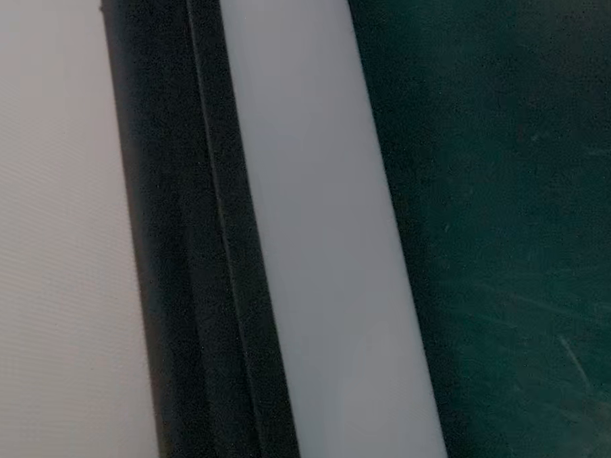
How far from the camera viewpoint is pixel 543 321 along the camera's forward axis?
162mm

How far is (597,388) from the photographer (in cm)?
15.4

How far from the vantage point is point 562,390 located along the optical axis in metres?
0.16

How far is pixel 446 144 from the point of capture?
179mm

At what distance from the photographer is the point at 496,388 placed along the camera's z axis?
17.1cm

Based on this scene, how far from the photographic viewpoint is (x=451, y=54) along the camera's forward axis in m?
0.18

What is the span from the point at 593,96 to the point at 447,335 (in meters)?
0.08

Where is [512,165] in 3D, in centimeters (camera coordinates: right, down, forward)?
(6.2, -1.8, 16.6)

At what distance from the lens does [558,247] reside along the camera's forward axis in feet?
0.52

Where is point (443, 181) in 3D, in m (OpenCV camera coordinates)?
(0.046, -0.015, 0.180)

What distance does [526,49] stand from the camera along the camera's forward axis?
162 millimetres

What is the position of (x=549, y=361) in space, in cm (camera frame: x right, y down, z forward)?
(7.2, 3.9, 16.1)

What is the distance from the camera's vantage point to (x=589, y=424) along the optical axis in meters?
0.15
